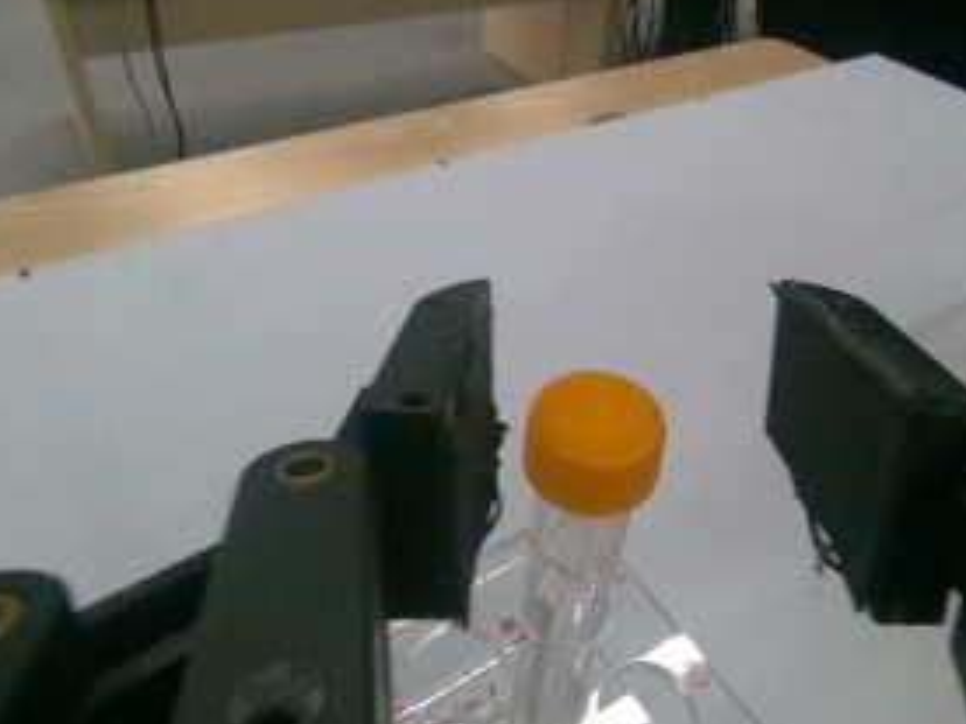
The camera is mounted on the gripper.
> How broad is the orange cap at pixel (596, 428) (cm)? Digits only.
2
